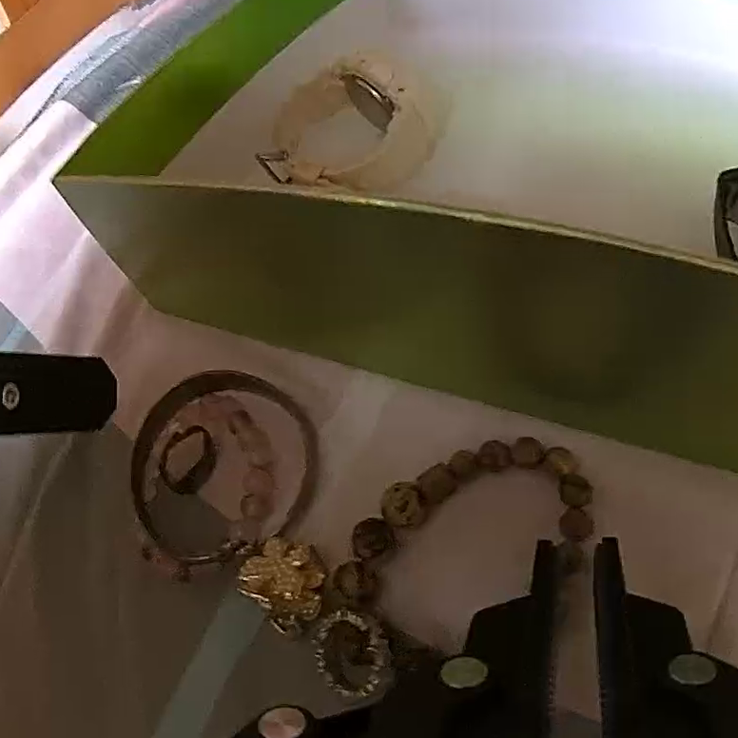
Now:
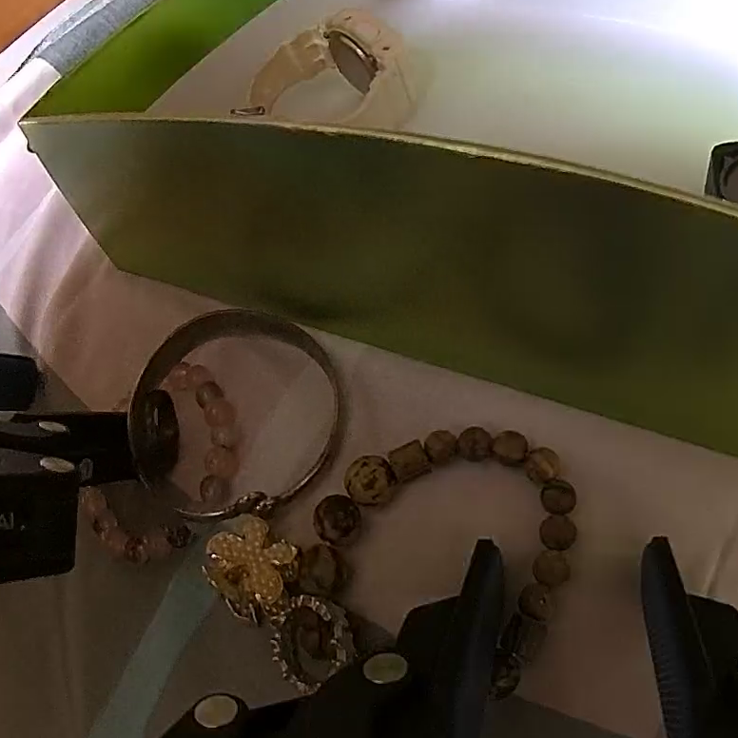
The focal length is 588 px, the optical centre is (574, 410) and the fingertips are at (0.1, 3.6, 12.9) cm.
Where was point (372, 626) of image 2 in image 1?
[403, 634]
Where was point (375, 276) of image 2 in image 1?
[397, 320]
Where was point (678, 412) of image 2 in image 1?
[688, 435]
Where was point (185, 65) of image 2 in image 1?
[209, 111]
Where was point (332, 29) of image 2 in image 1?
[347, 72]
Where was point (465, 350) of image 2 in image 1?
[485, 382]
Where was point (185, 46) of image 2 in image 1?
[208, 92]
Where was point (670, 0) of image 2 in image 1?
[675, 20]
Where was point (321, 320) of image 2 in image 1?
[349, 357]
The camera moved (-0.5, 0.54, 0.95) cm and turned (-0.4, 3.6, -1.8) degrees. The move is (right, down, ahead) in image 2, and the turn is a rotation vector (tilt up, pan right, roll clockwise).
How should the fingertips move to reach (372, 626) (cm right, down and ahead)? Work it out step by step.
Match in image 1: (403, 634)
Lens distortion: too large to triangulate
Estimated depth ≈ 11.5 cm
Right of the camera ≈ -4.4 cm
Down from the camera ≈ 4.7 cm
Offset = (right, down, depth) − fingertips = (-4.4, 4.7, 11.5) − (0.1, 3.6, 12.9) = (-4.5, 1.1, -1.4) cm
Would closing now pinch that exact spot? maybe
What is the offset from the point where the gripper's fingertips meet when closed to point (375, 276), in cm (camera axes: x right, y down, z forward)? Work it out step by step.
Match in image 1: (397, 320)
Lens distortion: too large to triangulate
Estimated depth ≈ 11.6 cm
Right of the camera ≈ -4.2 cm
Down from the camera ≈ -2.8 cm
Offset = (right, down, depth) − fingertips = (-4.2, -2.8, 11.6) − (0.1, 3.6, 12.9) = (-4.3, -6.4, -1.3) cm
Would closing now pinch that exact spot? no
